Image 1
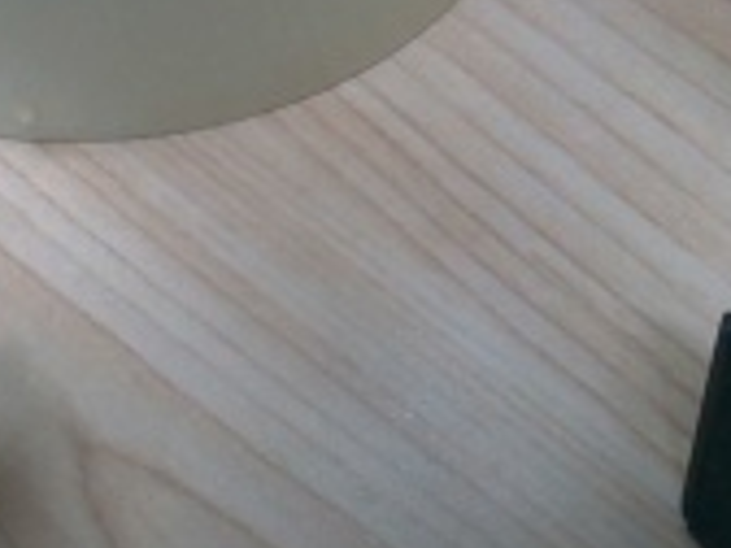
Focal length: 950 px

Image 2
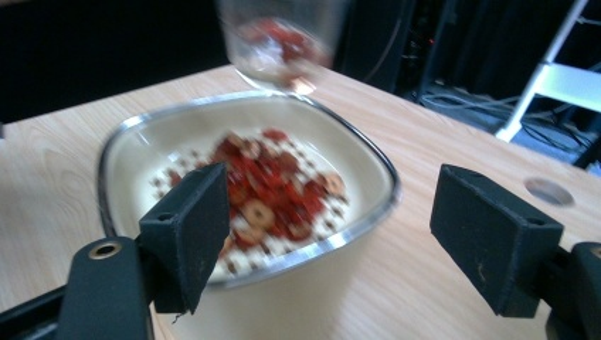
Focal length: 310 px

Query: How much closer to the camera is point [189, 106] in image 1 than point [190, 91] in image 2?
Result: 398 millimetres
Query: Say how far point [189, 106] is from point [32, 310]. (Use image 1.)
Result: 33 millimetres
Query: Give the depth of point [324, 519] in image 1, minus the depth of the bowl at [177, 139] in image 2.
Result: -106 millimetres
